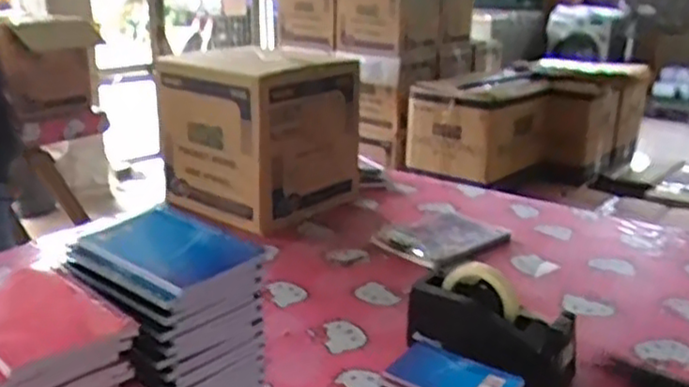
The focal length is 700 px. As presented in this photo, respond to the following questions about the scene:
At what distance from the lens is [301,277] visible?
3.687 ft

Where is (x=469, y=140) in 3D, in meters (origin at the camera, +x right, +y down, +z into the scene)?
(0.420, -0.178, 2.353)

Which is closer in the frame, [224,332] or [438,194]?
[224,332]

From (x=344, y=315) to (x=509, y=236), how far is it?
42.2 cm

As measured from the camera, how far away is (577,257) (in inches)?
49.84

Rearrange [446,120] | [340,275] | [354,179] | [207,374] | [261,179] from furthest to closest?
[446,120]
[354,179]
[261,179]
[340,275]
[207,374]

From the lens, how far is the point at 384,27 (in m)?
2.579

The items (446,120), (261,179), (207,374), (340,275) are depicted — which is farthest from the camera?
(446,120)

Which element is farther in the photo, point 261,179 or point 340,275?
point 261,179

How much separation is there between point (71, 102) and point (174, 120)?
3.172 ft

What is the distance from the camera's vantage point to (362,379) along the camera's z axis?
0.853m

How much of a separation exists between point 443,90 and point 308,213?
3.935ft

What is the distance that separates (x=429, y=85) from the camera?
2.425 meters

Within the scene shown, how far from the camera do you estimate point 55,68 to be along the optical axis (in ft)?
6.827

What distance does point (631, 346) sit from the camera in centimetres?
95.2

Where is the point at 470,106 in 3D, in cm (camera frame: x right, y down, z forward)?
(42.2, -29.0, 234.4)

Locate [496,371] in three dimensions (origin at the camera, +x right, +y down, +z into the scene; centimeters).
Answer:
(16.5, 19.4, 76.5)

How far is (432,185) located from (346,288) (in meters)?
0.490

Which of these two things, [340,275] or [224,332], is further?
[340,275]

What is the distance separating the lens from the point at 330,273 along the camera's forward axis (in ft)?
3.759

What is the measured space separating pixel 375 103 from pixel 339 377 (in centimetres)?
185.7

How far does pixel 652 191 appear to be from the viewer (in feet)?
8.558

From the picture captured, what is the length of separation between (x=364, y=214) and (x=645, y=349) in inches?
24.47
